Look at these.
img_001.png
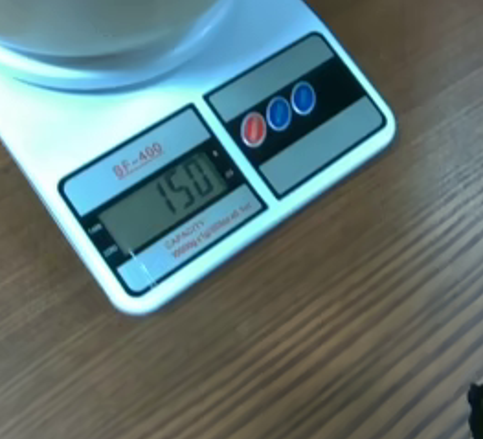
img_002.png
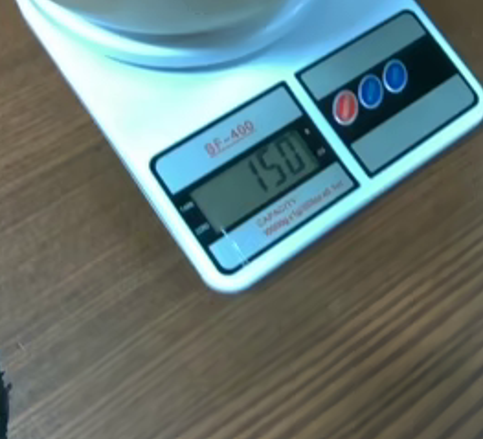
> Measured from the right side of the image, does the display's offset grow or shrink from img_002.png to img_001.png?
Grow
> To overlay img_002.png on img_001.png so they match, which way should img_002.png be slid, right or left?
Left
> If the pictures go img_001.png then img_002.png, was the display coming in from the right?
No
